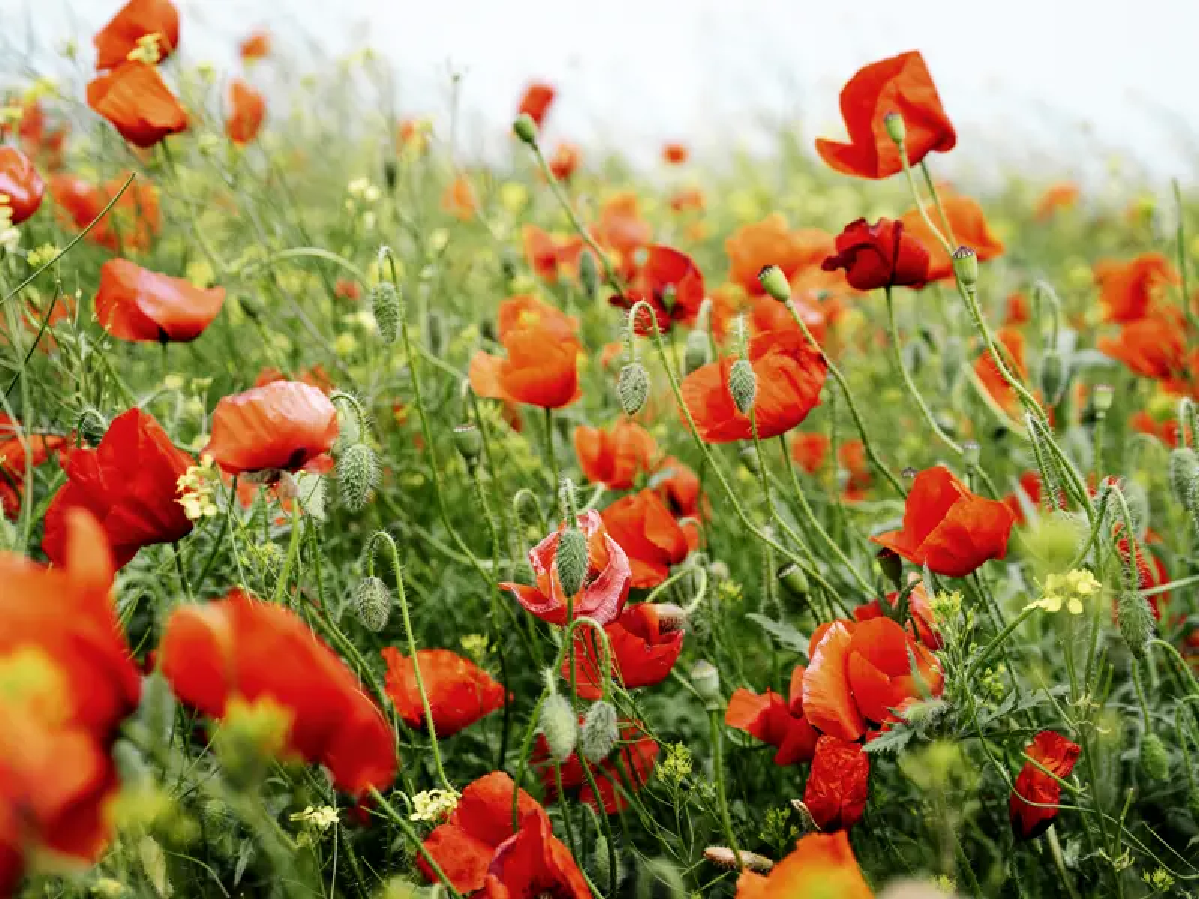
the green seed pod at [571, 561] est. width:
0.4 inches
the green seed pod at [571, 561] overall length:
0.9 inches
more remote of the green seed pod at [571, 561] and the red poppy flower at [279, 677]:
The green seed pod
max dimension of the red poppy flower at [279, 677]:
2.5 inches
